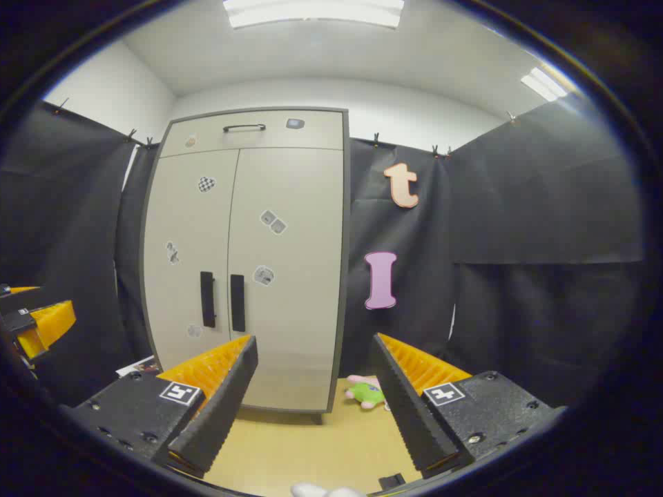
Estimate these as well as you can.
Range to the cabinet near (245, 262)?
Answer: about 0.460 m
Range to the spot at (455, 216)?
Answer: about 1.104 m
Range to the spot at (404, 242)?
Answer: about 1.100 m
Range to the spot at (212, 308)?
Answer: about 0.423 m
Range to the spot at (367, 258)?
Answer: about 1.081 m
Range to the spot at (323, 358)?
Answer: about 0.477 m
